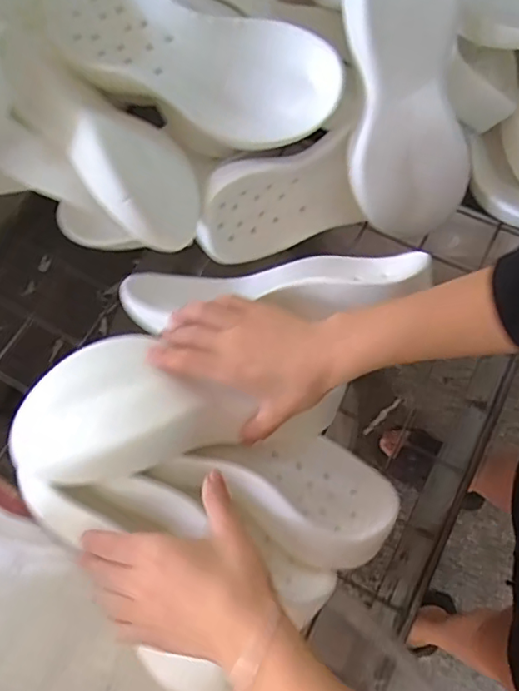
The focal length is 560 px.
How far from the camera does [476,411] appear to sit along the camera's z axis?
0.540 metres

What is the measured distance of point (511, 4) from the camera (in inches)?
20.23

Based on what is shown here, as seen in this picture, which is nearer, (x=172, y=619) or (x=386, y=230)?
(x=172, y=619)

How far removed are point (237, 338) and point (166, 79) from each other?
265mm

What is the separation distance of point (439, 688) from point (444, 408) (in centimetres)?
86.0

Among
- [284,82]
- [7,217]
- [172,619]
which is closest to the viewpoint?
[172,619]

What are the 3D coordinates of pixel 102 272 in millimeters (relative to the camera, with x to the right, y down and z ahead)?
(-178, -83, 631)

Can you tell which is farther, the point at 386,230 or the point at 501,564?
the point at 501,564

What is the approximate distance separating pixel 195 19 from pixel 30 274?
0.317 metres

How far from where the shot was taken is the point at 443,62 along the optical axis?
0.581 metres

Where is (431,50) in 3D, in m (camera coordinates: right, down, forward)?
(0.176, -0.302, 0.563)

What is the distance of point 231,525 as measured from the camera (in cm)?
36.6

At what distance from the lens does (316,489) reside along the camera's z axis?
1.572 ft

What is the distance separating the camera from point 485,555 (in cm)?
121.0

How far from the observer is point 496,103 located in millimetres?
538

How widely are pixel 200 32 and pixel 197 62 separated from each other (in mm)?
26

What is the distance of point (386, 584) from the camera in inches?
19.17

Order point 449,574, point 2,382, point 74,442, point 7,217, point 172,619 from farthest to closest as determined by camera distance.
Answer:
point 449,574
point 7,217
point 2,382
point 74,442
point 172,619

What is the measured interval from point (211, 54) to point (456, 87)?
0.777 ft

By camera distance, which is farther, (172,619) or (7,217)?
(7,217)

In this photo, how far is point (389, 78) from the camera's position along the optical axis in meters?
0.477

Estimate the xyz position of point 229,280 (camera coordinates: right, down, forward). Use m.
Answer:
(-0.031, -0.068, 0.576)

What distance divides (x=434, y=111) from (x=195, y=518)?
415mm
